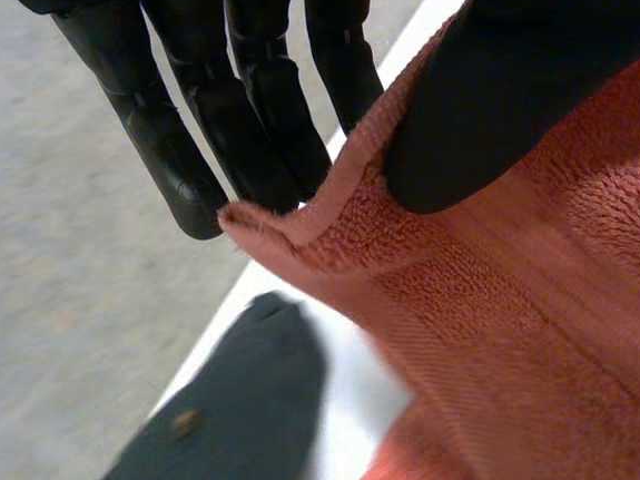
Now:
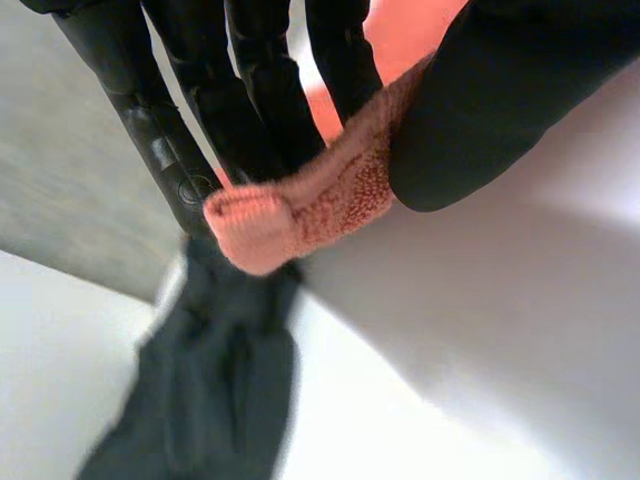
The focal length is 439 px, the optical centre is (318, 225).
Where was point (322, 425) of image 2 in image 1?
out of view
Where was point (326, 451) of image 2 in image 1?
out of view
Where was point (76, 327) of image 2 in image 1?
out of view
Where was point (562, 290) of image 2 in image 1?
out of view
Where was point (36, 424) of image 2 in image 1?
out of view
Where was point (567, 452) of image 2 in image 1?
out of view
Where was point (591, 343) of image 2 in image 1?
out of view
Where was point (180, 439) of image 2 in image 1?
out of view
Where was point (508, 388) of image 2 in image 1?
out of view
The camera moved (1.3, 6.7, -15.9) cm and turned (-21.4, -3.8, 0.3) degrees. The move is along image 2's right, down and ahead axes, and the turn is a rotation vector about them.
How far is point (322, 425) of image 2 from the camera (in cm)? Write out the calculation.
Same point in image 1: out of view, so can't triangulate
Estimated depth ≈ 26.0 cm
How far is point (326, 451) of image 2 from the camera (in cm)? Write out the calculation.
Same point in image 1: out of view, so can't triangulate
Estimated depth ≈ 25.0 cm
